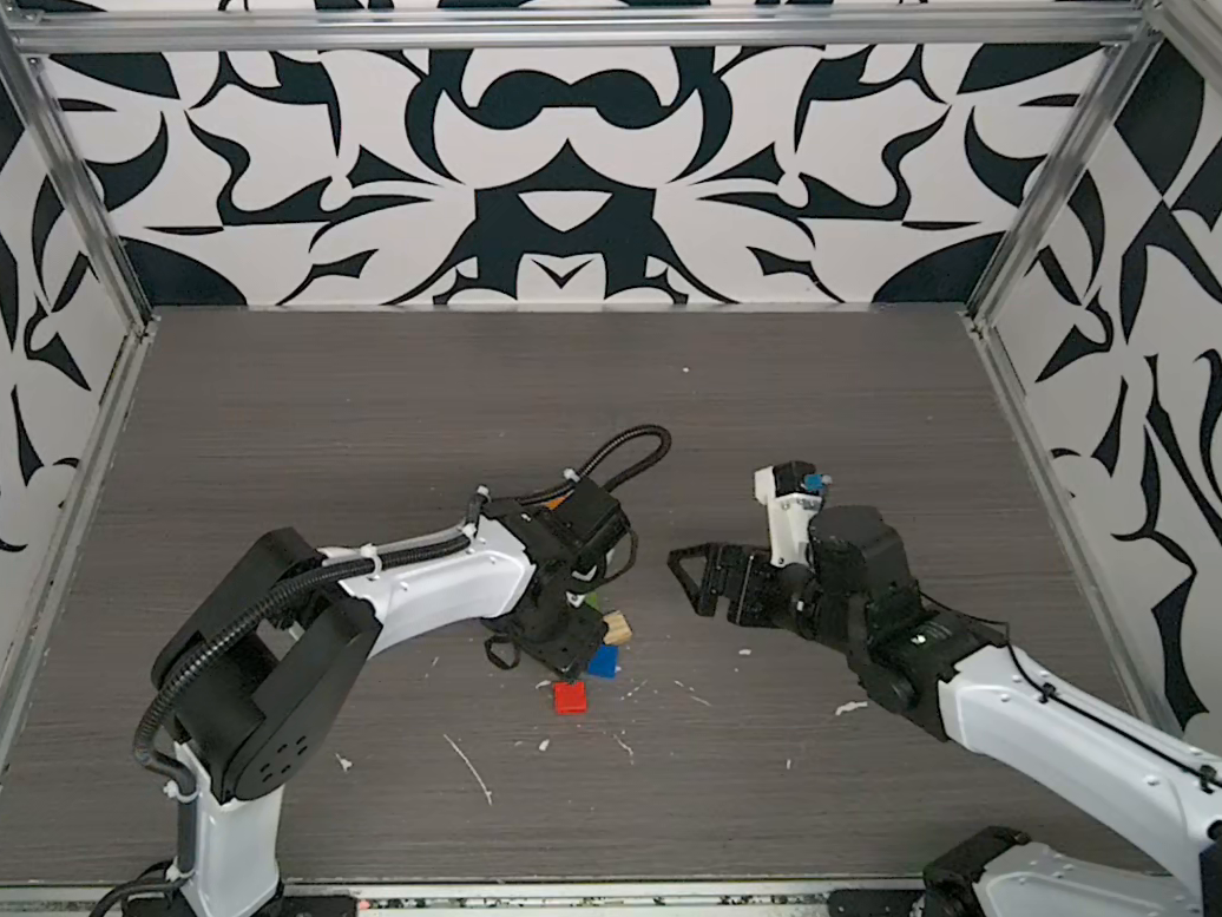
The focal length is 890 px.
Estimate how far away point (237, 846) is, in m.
0.591
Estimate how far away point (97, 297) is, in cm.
119.5
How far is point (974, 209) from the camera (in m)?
1.158
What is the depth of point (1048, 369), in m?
1.147
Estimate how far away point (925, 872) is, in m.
0.698
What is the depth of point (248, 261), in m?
1.214
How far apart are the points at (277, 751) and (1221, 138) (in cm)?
99.6
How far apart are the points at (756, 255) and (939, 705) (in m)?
0.743
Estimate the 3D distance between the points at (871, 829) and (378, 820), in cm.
45.6
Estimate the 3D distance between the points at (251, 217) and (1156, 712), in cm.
118.5
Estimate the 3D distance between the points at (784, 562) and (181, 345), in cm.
88.2
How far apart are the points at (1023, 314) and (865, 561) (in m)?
0.764
